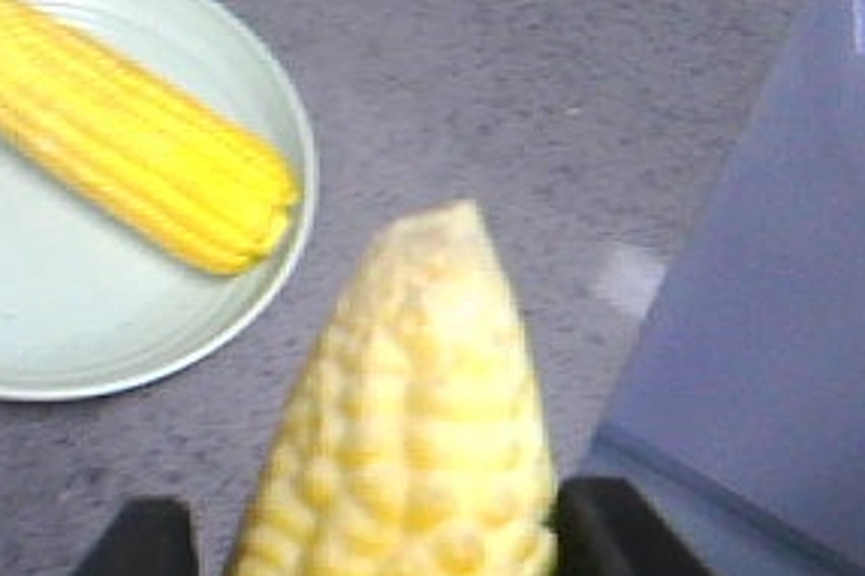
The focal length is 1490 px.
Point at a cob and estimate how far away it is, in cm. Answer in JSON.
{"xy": [167, 164], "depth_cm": 50.6}
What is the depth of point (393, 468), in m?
0.103
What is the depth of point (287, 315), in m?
0.537
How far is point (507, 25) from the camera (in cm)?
65.0
